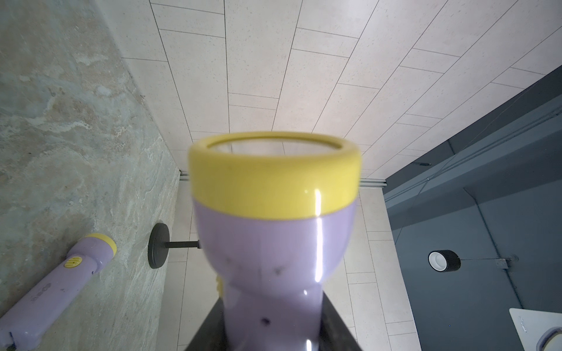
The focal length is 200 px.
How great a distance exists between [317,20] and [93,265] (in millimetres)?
499

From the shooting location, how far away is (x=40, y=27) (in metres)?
0.21

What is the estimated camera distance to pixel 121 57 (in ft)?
1.23

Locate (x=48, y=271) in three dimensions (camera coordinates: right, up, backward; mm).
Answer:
(-262, -94, -228)

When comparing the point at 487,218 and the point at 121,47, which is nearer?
the point at 121,47

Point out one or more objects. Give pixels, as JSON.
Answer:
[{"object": "flashlight", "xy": [273, 231]}]

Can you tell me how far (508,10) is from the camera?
13.94 inches

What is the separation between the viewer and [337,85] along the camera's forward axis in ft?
1.57

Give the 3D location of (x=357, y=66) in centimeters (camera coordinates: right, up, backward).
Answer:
(18.8, 24.6, -43.6)

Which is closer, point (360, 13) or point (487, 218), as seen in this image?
point (360, 13)

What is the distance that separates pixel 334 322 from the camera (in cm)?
7.3

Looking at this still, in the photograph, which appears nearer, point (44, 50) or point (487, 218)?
point (44, 50)

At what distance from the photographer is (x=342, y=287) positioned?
30.16 inches

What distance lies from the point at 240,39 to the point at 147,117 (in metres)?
0.27

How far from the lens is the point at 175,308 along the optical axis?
2.097 feet

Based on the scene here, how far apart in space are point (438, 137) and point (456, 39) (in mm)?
363

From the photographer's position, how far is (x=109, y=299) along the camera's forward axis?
340 mm

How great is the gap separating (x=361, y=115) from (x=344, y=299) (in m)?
0.62
